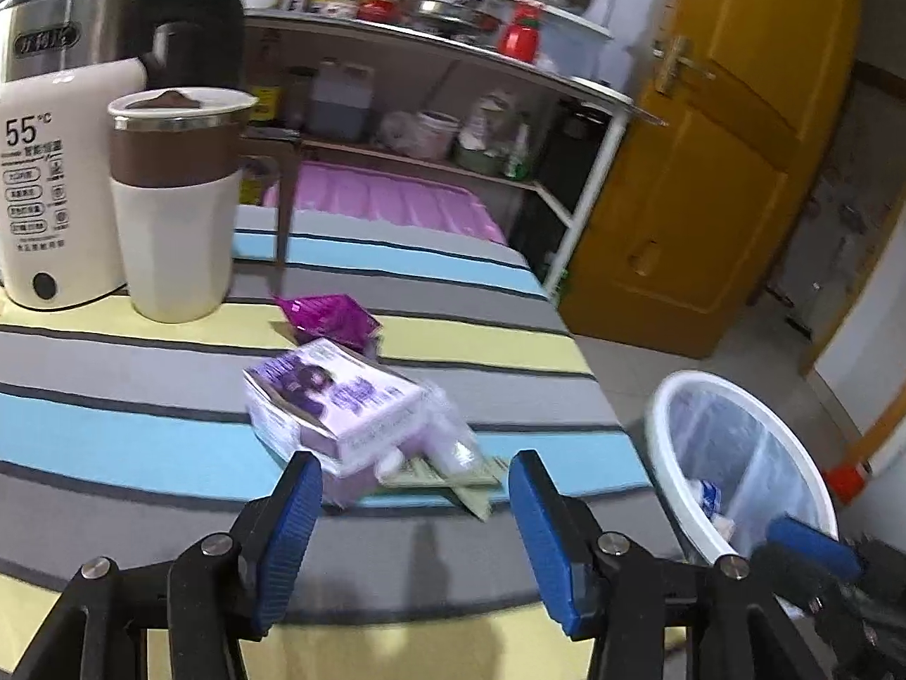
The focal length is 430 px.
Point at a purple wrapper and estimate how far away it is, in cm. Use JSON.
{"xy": [339, 319], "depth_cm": 23.4}
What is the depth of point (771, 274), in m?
2.223
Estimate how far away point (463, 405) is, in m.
0.257
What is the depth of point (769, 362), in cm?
176.0
